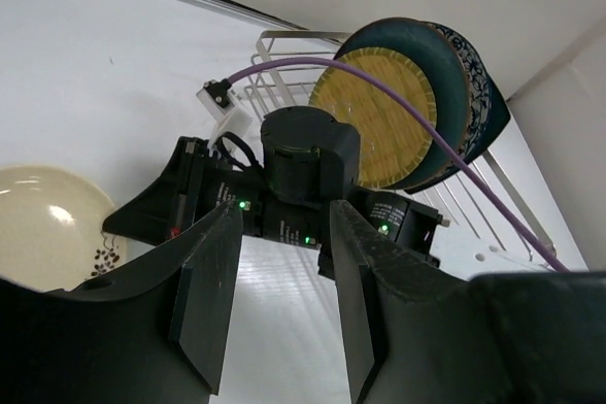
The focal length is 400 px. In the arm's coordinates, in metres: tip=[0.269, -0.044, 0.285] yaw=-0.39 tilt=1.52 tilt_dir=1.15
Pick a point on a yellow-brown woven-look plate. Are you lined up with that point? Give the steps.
Yellow-brown woven-look plate: pixel (396, 143)
Going straight down, the gripper lands at: (146, 347)
Offset right in the picture: about 0.230 m
Offset up in the picture: about 0.233 m
Picture right, in the arm's axes = (cos(yaw), sin(yaw)) = (cos(-0.39), sin(-0.39)) = (0.925, -0.380)
Picture up, in the arm's axes = (-sin(yaw), cos(yaw)) = (0.380, 0.925)
Move = offset right * picture right + offset up * picture up = 0.230 * (0.925, -0.380) + 0.233 * (0.380, 0.925) = (0.301, 0.128) m
New position = tip + move = (0.269, -0.044) + (0.301, 0.128) = (0.570, 0.084) m
Distance to move = sqrt(0.301^2 + 0.128^2) = 0.327 m
Lined up (within 0.02 m)? 0.327 >= 0.02, so no
